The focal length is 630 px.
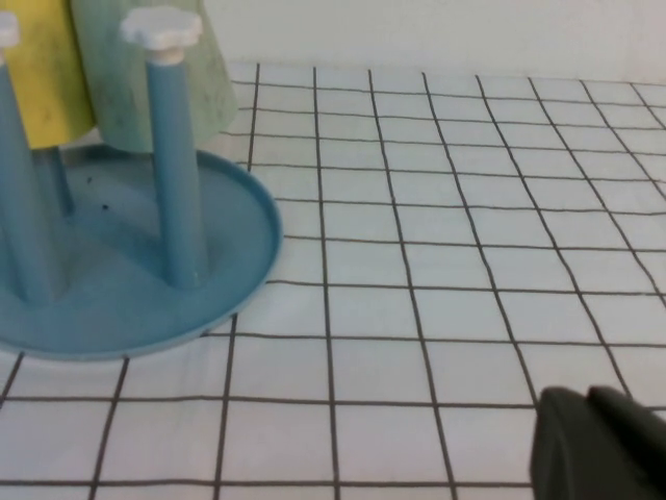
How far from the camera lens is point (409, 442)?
0.924ft

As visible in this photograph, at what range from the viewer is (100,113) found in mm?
328

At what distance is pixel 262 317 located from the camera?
0.330 m

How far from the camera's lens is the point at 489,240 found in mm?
398

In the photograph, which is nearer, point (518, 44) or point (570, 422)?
point (570, 422)

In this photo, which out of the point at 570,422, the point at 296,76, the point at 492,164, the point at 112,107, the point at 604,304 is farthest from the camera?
the point at 296,76

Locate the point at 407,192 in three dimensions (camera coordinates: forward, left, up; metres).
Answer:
(0.430, -0.052, 0.049)

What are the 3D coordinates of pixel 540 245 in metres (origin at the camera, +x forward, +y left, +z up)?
(0.399, -0.132, 0.011)

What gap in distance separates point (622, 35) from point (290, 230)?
1.281 ft

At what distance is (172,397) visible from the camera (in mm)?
288

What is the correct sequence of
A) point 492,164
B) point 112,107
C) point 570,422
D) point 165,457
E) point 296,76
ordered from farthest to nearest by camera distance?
point 296,76 → point 492,164 → point 112,107 → point 165,457 → point 570,422

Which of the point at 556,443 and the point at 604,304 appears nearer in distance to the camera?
the point at 556,443

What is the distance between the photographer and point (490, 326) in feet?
1.116

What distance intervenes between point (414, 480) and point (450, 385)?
0.183 feet

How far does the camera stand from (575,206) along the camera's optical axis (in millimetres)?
434

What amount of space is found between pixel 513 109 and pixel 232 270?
0.308 metres

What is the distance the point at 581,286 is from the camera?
37.2 centimetres

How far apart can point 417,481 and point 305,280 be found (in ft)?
0.426

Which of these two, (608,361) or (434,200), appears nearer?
(608,361)

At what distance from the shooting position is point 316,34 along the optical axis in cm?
55.4

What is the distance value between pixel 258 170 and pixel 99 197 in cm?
10.5

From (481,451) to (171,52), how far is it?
21.5 centimetres

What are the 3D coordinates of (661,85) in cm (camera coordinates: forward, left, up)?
(59.6, -31.0, 16.6)
